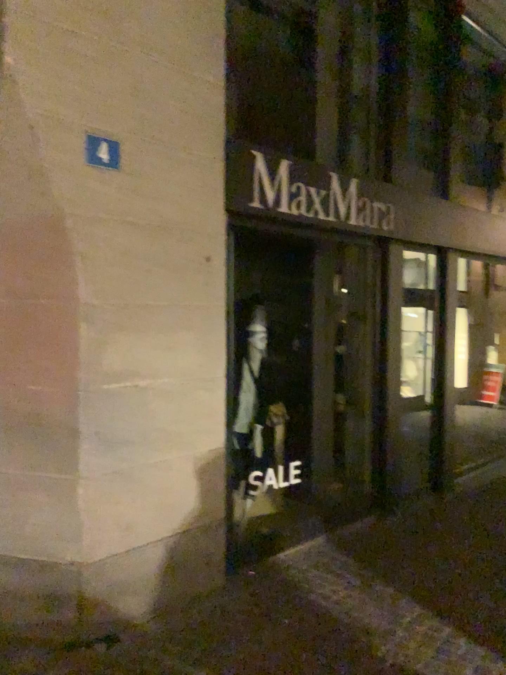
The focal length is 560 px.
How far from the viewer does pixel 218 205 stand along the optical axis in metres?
3.48

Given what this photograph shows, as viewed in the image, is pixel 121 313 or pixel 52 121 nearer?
pixel 52 121

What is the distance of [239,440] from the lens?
15.0 feet

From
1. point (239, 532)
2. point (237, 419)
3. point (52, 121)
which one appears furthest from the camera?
point (237, 419)

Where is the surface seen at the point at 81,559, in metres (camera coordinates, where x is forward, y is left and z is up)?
(2.91, 0.88, -1.18)

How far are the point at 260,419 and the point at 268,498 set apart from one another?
0.71 metres

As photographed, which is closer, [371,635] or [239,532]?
[371,635]

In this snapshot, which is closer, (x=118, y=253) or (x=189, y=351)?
(x=118, y=253)

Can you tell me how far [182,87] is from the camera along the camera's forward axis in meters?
3.25

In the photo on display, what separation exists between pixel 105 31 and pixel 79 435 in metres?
2.05

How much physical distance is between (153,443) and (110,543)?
56 centimetres

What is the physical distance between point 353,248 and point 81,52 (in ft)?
9.22

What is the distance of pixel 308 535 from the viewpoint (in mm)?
4379

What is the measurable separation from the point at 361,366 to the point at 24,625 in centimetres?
321

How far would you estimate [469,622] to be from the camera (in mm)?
3258

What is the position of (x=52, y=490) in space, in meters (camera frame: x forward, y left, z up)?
(2.92, 1.03, -0.83)

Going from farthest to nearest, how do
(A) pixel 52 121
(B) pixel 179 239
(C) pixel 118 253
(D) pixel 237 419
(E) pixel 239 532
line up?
(D) pixel 237 419
(E) pixel 239 532
(B) pixel 179 239
(C) pixel 118 253
(A) pixel 52 121

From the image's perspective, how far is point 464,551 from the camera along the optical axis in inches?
170

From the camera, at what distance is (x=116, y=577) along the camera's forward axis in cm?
303

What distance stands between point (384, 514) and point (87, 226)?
363 centimetres

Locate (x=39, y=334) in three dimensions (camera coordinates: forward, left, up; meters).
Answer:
(2.88, 1.08, -0.02)

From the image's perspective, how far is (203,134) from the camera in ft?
11.1

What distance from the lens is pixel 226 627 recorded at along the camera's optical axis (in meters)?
3.05
